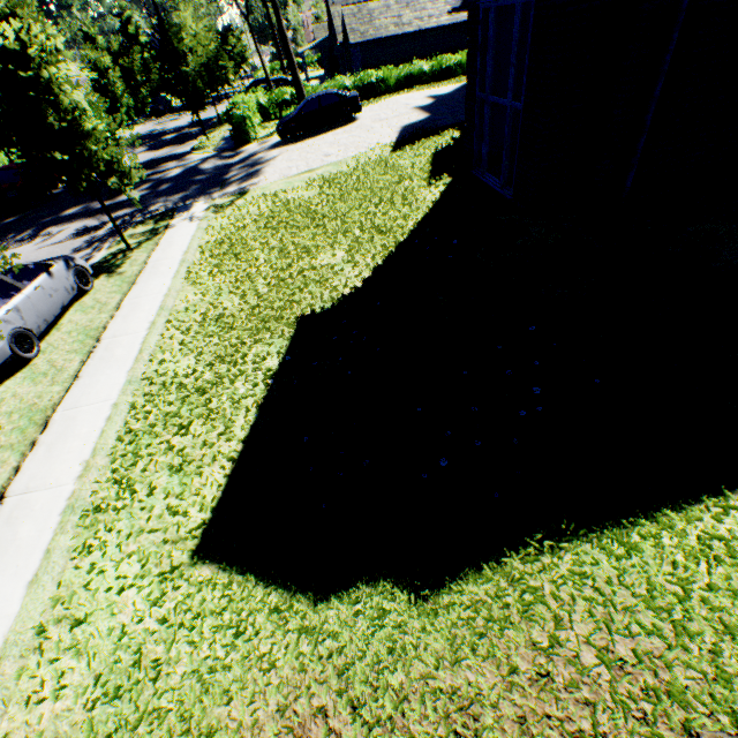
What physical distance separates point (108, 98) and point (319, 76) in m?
28.6

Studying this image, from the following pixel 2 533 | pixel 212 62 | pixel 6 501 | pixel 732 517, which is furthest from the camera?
pixel 212 62

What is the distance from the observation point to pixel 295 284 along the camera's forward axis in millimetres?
9078

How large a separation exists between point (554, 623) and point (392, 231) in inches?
342

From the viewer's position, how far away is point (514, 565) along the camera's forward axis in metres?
3.55

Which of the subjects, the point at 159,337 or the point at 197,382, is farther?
the point at 159,337

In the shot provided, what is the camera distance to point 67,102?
9805 millimetres

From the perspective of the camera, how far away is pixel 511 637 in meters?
3.16

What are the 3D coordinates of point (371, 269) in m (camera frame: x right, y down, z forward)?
(0.07, -2.26, 8.36)

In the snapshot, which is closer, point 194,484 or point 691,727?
point 691,727

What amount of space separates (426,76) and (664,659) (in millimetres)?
36875

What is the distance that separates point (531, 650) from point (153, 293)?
1086cm

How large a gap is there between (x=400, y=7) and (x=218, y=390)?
3817cm

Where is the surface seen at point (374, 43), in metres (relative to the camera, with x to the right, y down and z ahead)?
(0.42, -26.18, 29.66)

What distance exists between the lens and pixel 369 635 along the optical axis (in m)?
3.47

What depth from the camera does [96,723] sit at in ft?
11.8

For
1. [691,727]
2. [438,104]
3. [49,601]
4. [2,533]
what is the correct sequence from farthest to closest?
[438,104] > [2,533] > [49,601] > [691,727]

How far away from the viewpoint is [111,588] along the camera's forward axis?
4.50m

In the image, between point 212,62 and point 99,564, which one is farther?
point 212,62

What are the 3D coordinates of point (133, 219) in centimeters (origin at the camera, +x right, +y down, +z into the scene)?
(-982, -622, 1536)

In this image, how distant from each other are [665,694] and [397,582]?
2.18 m

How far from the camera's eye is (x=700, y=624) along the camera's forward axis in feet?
9.73

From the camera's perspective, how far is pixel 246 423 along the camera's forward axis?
19.6ft
